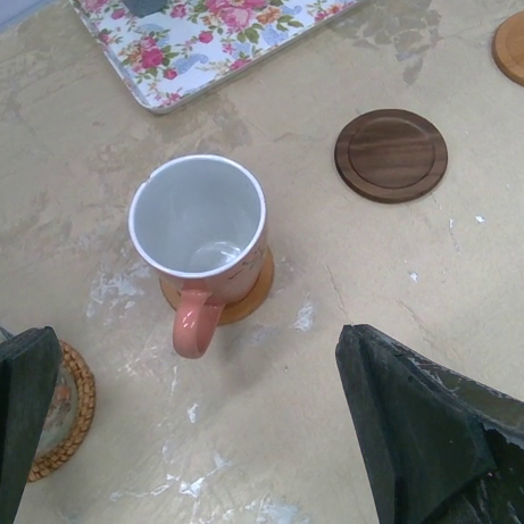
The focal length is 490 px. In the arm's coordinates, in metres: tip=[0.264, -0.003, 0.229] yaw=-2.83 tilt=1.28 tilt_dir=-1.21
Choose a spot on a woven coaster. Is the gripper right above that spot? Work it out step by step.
Woven coaster: pixel (52, 460)
Going straight down, the gripper lands at: (264, 421)
Gap right in the picture ≈ -0.151 m
Gap up in the picture ≈ -0.026 m
Picture right, in the arm's axes = (cos(yaw), sin(yaw)) = (cos(-2.83), sin(-2.83)) = (-0.952, -0.307)
Picture up, in the arm's axes = (-sin(yaw), cos(yaw)) = (0.307, -0.952)
Move = gap right · picture right + gap up · picture up = -0.151 · (-0.952, -0.307) + (-0.026) · (0.307, -0.952) = (0.136, 0.071) m
Target = tip + move = (0.264, -0.003) + (0.136, 0.071) = (0.400, 0.068) m
Length of the move = √(0.136² + 0.071²) = 0.153 m
Lined up (within 0.02 m)? 0.153 ≥ 0.02, so no
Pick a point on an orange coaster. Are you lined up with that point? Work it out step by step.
Orange coaster: pixel (236, 310)
Going straight down, the gripper lands at: (264, 421)
Gap right in the picture ≈ -0.018 m
Gap up in the picture ≈ 0.078 m
Picture right, in the arm's axes = (cos(yaw), sin(yaw)) = (cos(-2.83), sin(-2.83)) = (-0.952, -0.307)
Picture up, in the arm's axes = (-sin(yaw), cos(yaw)) = (0.307, -0.952)
Move = gap right · picture right + gap up · picture up = -0.018 · (-0.952, -0.307) + 0.078 · (0.307, -0.952) = (0.041, -0.069) m
Target = tip + move = (0.264, -0.003) + (0.041, -0.069) = (0.305, -0.072) m
Length of the move = √(0.041² + (-0.069)²) = 0.080 m
Lined up (within 0.02 m)? 0.080 ≥ 0.02, so no
